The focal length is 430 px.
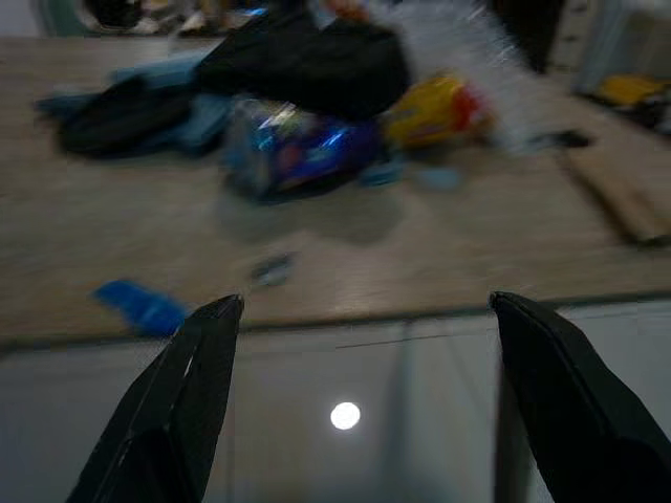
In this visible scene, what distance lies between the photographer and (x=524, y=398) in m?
0.090

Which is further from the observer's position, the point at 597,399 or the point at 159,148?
the point at 159,148

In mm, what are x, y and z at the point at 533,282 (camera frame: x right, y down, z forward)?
(102, 18, 220)

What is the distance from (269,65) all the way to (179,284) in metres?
0.178

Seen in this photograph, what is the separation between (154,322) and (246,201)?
0.359 ft

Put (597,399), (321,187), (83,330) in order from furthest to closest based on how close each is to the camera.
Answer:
1. (321,187)
2. (83,330)
3. (597,399)

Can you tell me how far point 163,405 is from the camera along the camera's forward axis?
0.068m

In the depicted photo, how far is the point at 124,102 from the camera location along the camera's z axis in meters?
0.369

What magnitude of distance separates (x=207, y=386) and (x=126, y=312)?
135 millimetres

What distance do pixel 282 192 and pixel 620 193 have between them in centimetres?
22.7

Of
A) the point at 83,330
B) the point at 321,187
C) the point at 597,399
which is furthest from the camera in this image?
the point at 321,187

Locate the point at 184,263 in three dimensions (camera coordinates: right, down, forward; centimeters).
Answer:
(-8.0, 0.8, 22.7)

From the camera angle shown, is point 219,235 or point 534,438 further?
point 219,235

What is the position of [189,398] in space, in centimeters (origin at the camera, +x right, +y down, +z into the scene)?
(-2.5, 2.6, 7.3)

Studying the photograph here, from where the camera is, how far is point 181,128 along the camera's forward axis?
12.63 inches

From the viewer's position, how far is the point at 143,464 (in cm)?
6.4

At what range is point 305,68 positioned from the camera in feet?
0.935

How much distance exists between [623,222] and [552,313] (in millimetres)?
216

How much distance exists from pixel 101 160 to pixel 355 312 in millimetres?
238

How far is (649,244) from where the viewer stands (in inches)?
9.64

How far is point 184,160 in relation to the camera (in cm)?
31.6

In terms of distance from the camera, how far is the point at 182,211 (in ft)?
0.888
